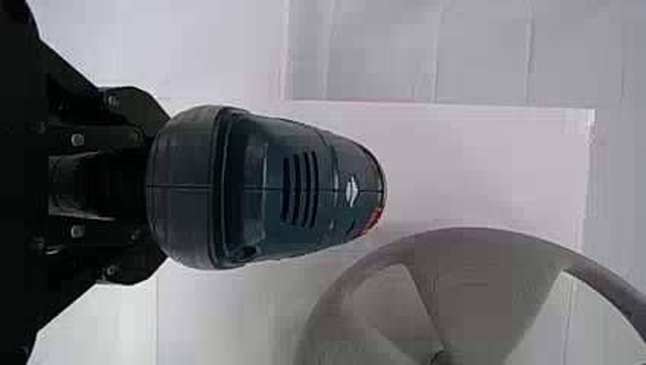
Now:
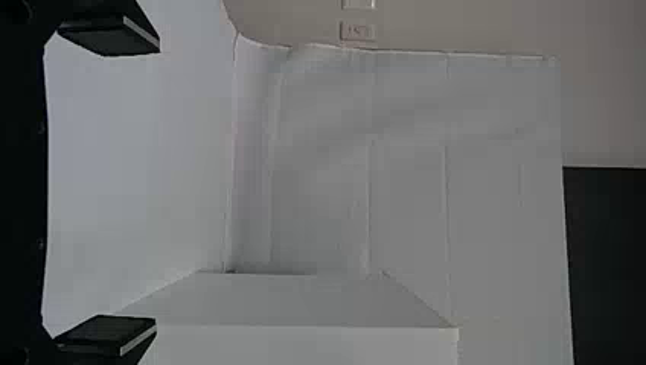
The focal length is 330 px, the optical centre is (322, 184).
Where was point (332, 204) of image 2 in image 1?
[394, 82]
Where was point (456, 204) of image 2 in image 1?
[539, 84]
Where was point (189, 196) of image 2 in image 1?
[246, 37]
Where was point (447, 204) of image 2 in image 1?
[527, 84]
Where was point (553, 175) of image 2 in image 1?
out of view
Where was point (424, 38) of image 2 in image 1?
out of view
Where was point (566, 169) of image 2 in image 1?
out of view
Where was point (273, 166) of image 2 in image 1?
[330, 39]
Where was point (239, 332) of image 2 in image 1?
[319, 108]
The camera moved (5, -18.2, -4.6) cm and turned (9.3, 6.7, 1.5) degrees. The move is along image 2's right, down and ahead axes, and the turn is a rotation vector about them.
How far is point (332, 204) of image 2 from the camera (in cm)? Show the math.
Same point in image 1: (394, 82)
Lens distortion: small
With the camera's turn undone = (394, 82) rotated by (-9.3, -6.7, -1.5) degrees = (351, 138)
Disparity in y = 138 - 204 = -66 px
Pixels from centre = 138 - 184 = -46 px
Depth = (focal length · move down - pixels from centre · move ahead) / disparity = (330 · (-18.2) - (-46) · (-4.6)) / (-66) = (-6006 - 211.6) / (-66) = -6217.6 / (-66) = 94.2 cm
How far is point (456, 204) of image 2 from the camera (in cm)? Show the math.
Same point in image 1: (539, 84)
Lens distortion: small
With the camera's turn undone = (539, 84) rotated by (-9.3, -6.7, -1.5) degrees = (480, 140)
Disparity in y = 140 - 204 = -64 px
Pixels from centre = 140 - 184 = -44 px
Depth = (focal length · move down - pixels from centre · move ahead) / disparity = (330 · (-18.2) - (-44) · (-4.6)) / (-64) = (-6006 - 202.4) / (-64) = -6208.4 / (-64) = 97.0 cm
